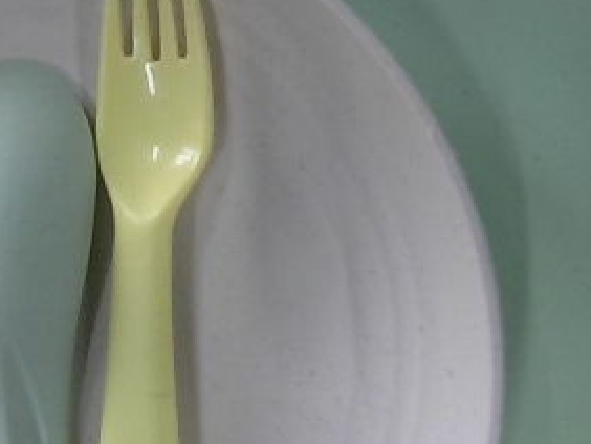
| depth of the spot at pixel 478,426 | 0.197 m |
| distance camera to the spot at pixel 587,82 | 0.218 m |
| the spot at pixel 493,151 distance from lens | 0.219 m |
| the spot at pixel 179,191 / the spot at pixel 478,426 distance | 0.077 m |
| sensor-to-spot at pixel 298,306 distance | 0.216 m |
| lens-to-spot at pixel 120,229 distance | 0.207 m |
| viewer distance to the spot at pixel 179,191 | 0.206 m |
| depth to the spot at pixel 449,361 | 0.203 m |
